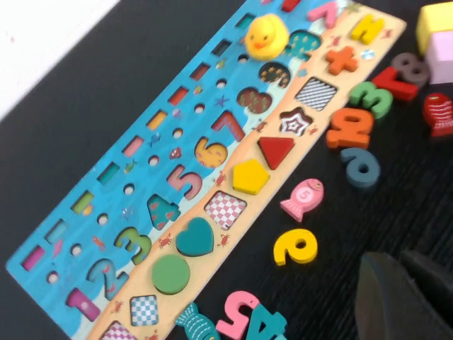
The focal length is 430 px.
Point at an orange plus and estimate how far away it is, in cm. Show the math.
Pixel: (341, 59)
Edge pixels: (328, 64), (353, 58)
Size in the image = √((353 - 328)² + (64 - 58)²) = 26 px
Actual size ≈ 2.6 cm
Distance from the camera = focal length · actual size / size in the image = 430 · 2.6 / 26 = 43.0 cm
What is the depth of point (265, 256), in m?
0.38
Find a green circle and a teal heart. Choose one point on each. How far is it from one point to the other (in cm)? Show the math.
Green circle: pixel (170, 273), depth ≈ 38.7 cm
Teal heart: pixel (195, 237), depth ≈ 39.9 cm
Difference in the image plane ≈ 3.7 cm
Depth difference = 39.9 - 38.7 = 1.2 cm
Distance = √(difference in the image plane² + depth difference²) = √(3.7² + 1.2²) = 3.9 cm
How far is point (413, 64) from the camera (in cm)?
43.1
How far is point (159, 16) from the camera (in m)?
0.57
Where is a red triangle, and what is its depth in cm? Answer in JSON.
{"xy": [276, 150], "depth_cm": 42.2}
